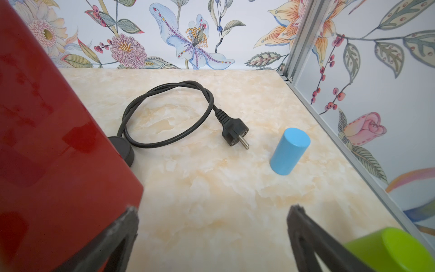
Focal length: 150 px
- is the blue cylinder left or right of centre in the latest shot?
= right
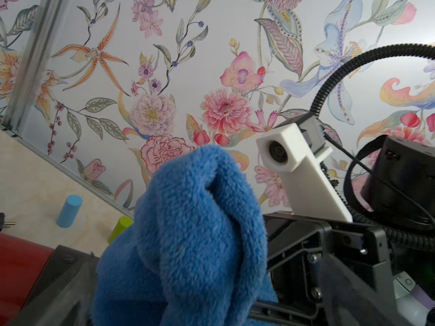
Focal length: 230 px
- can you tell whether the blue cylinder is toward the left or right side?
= left
